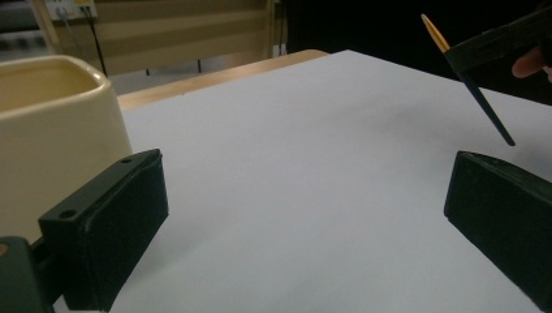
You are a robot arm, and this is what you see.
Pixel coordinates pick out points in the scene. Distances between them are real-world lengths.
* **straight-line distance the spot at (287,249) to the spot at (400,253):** 0.083 m
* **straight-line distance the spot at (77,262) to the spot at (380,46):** 1.249 m
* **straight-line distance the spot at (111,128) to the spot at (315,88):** 0.343 m
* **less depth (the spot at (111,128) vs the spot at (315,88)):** the spot at (111,128)
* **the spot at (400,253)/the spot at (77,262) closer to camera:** the spot at (77,262)
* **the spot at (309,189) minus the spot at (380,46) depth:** -0.867 m
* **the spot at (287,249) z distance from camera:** 0.204 m
